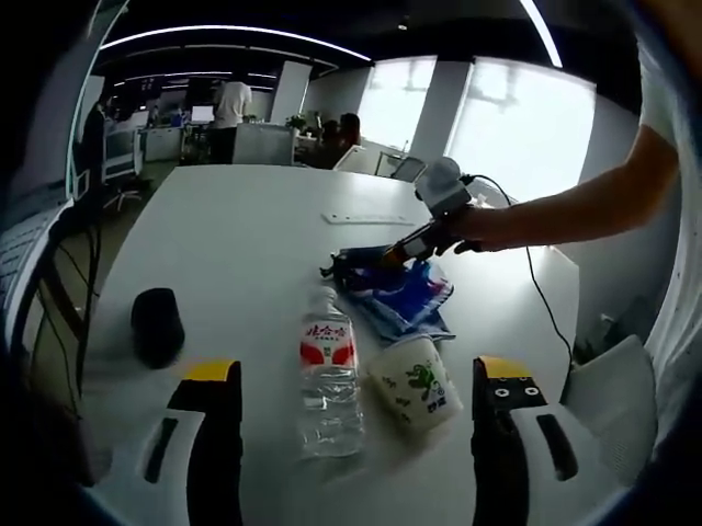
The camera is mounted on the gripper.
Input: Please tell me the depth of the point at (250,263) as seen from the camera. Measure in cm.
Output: 32.2 centimetres
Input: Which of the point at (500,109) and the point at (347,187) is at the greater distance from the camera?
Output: The point at (500,109)
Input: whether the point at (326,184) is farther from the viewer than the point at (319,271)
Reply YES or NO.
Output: YES
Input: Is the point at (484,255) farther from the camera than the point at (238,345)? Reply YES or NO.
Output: YES
